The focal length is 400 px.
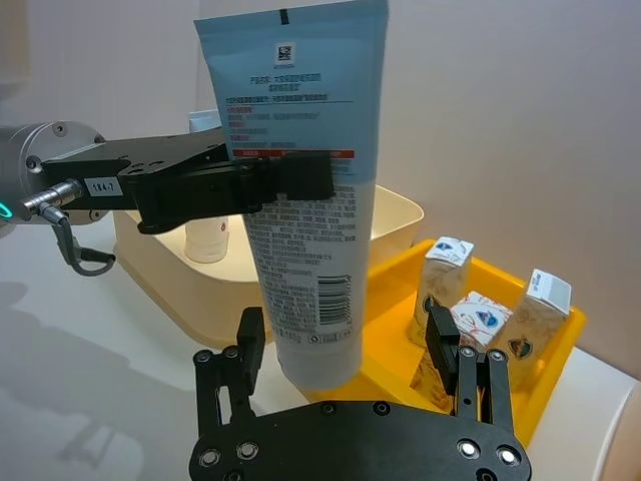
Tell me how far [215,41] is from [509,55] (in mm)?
399

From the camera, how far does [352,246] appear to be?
16.6cm

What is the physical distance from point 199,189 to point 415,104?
44.0 centimetres

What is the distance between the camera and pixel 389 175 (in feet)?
1.90

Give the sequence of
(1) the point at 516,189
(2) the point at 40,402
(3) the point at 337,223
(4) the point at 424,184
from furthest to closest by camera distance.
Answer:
(4) the point at 424,184 → (1) the point at 516,189 → (2) the point at 40,402 → (3) the point at 337,223

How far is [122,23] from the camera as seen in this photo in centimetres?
62.1

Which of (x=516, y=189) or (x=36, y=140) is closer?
(x=36, y=140)

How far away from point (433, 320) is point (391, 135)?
439 mm

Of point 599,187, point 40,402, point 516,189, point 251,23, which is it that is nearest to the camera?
point 251,23

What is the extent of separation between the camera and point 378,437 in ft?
0.37

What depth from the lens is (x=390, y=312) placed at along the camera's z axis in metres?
0.45

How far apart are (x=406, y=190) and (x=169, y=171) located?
45.1 cm

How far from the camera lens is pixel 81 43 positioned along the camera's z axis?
0.59 m

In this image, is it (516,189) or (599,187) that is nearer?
(599,187)

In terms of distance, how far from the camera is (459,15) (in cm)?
45.6

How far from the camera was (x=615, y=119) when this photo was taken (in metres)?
0.38

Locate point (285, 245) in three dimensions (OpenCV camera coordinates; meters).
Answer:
(-0.016, 0.002, 0.169)

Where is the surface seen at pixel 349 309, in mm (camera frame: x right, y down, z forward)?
(12, 32, 183)

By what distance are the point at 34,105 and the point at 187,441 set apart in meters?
0.56

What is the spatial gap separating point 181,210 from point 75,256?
81 mm

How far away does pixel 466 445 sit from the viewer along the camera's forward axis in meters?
0.11

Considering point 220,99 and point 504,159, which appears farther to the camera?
point 504,159

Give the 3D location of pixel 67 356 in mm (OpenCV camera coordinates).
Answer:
(-209, 95, 319)
